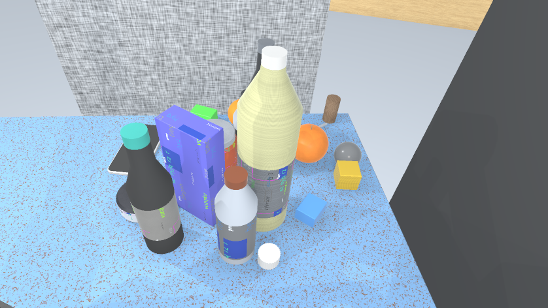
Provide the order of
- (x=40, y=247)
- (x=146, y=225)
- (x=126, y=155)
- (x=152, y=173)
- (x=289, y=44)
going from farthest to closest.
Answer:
1. (x=289, y=44)
2. (x=126, y=155)
3. (x=40, y=247)
4. (x=146, y=225)
5. (x=152, y=173)

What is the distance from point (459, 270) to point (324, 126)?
492mm

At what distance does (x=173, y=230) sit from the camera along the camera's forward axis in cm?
50.0

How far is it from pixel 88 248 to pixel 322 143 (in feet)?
1.452

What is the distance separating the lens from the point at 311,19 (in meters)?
1.021

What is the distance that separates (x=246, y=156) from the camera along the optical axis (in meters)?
0.457

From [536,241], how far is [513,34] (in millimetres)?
399

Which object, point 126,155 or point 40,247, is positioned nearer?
point 40,247

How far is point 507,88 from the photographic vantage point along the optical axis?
2.152 ft

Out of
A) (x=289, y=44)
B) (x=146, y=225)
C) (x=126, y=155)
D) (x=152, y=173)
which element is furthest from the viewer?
(x=289, y=44)

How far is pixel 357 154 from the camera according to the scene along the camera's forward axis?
2.159 ft

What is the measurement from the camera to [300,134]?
0.653 m

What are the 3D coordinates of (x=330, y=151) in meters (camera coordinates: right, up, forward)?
(0.126, 0.006, 0.730)

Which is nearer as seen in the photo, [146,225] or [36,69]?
[146,225]

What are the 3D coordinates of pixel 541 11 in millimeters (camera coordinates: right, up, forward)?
(476, 254, 583)

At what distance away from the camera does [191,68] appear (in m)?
1.088

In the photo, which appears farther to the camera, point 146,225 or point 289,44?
point 289,44

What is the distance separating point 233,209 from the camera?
43.0cm

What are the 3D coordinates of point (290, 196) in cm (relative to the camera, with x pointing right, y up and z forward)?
(3.1, -8.2, 62.8)

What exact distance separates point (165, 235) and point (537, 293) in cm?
67.3

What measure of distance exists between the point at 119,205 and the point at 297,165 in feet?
1.118

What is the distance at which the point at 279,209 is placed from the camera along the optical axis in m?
0.539

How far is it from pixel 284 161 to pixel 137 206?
207 millimetres
